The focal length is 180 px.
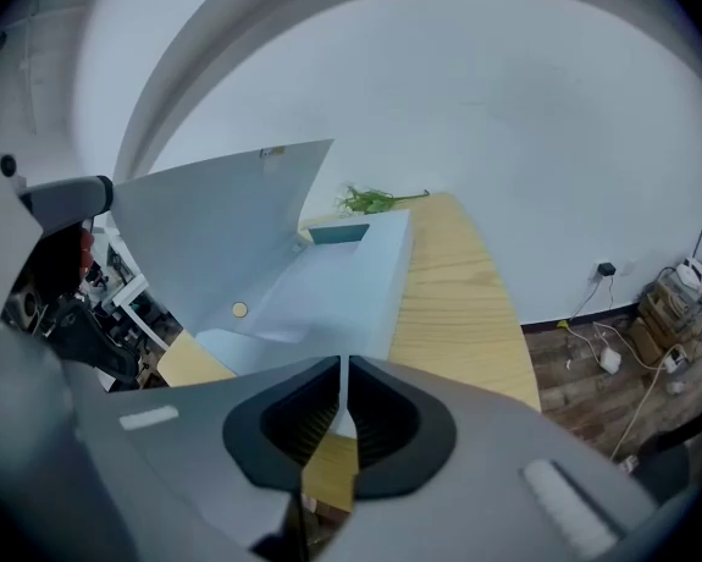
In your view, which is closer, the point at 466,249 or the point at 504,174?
the point at 466,249

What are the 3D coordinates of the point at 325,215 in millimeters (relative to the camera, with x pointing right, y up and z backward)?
(-94, 239, -647)

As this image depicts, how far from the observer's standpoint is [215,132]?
49.7 cm

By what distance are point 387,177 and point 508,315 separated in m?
0.49

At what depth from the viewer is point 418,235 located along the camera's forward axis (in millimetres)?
353

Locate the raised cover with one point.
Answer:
(222,235)

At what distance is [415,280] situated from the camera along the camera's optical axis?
0.865ft

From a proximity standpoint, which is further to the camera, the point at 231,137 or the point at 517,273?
the point at 517,273

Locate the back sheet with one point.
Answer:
(337, 290)

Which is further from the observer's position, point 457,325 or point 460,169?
point 460,169

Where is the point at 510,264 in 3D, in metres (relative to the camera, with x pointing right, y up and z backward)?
(0.605, 0.054, -0.574)

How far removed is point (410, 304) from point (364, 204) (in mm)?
333

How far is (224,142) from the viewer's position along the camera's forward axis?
0.52 m

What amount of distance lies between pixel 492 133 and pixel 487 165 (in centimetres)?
9.1

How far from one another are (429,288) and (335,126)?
525 mm

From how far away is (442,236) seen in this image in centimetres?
32.6

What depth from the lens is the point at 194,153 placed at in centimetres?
56.9

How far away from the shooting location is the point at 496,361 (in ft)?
0.49

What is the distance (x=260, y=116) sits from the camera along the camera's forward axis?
0.45 m
